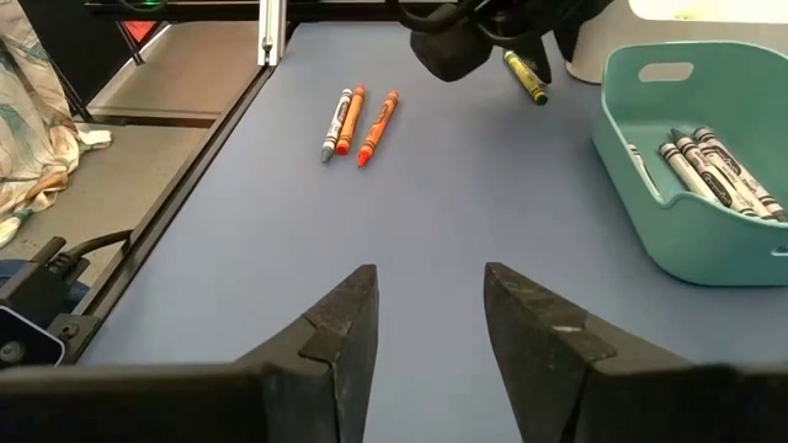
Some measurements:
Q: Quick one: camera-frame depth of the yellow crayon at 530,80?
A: 0.330 m
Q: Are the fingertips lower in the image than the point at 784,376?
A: no
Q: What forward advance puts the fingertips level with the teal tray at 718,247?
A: 0.064 m
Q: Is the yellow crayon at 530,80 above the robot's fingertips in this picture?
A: yes
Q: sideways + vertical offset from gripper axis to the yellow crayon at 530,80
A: right: 0.103 m and up: 0.048 m
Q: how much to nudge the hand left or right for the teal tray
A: right: 0.134 m
